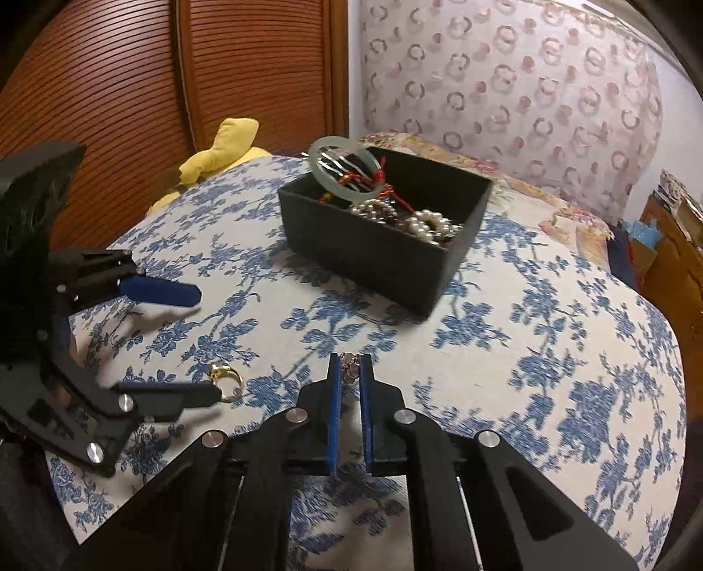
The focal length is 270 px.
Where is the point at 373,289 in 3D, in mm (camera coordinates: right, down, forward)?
(16, -5, 187)

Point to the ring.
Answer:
(226,381)

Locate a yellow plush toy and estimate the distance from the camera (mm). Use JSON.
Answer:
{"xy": [219, 149], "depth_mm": 529}

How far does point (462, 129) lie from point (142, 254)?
2.051 m

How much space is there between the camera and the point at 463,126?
1.551 metres

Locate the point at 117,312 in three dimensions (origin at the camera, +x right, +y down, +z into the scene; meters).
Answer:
(-0.214, 0.015, 0.180)

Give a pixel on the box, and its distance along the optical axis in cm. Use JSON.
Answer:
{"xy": [377, 250], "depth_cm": 15.8}

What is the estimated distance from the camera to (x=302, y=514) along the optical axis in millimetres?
95

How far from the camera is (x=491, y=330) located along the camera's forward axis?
0.163 m

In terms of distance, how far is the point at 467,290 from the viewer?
187mm

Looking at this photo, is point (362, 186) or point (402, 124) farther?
point (402, 124)

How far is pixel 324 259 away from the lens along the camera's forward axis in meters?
0.199

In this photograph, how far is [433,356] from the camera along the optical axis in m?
0.153

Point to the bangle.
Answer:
(346,169)

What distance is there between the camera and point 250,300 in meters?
0.186

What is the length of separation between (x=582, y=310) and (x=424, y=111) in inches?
80.91

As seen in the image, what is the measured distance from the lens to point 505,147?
1.465 m

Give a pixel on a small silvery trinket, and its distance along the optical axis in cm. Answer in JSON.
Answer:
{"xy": [350, 363], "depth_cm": 12.1}

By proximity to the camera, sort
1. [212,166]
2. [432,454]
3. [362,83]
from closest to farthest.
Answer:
[432,454]
[212,166]
[362,83]

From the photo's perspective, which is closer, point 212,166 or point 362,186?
point 362,186

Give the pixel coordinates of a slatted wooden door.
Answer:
(131, 74)

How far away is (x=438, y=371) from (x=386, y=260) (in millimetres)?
72

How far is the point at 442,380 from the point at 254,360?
0.363 ft
